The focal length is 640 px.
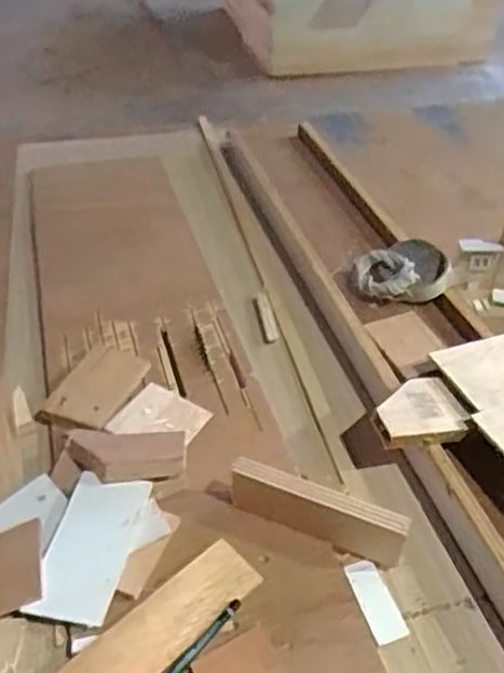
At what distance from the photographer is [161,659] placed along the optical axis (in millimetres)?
483

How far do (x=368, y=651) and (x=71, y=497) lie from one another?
0.275 metres

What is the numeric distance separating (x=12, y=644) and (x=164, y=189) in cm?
68.6

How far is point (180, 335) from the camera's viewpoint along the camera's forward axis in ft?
2.481

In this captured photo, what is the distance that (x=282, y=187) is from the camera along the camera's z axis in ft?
3.414

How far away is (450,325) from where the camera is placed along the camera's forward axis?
80.7cm

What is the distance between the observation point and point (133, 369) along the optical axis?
0.695m

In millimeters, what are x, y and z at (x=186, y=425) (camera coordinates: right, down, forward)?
(-66, 89, 649)

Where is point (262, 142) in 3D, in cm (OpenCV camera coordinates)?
(1.9, -34.6, 112.8)

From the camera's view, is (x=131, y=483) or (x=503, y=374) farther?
(x=503, y=374)

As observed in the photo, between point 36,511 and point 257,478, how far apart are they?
199mm

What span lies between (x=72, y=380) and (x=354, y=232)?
53.1 cm

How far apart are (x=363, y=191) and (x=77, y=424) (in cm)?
63.1

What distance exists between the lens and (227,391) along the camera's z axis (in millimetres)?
692

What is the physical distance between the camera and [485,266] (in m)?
0.828

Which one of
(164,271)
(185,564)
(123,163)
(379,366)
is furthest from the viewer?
(123,163)

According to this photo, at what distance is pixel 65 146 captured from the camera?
1.034 meters

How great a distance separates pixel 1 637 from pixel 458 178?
0.955m

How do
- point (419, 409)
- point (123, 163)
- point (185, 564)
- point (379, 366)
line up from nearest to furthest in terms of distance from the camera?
point (185, 564) → point (419, 409) → point (379, 366) → point (123, 163)

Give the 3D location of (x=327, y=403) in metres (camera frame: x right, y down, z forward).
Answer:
(0.082, 0.072, 0.694)

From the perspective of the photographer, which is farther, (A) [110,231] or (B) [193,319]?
(A) [110,231]

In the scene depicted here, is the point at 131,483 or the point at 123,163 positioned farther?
the point at 123,163

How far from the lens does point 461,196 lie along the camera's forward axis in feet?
3.485
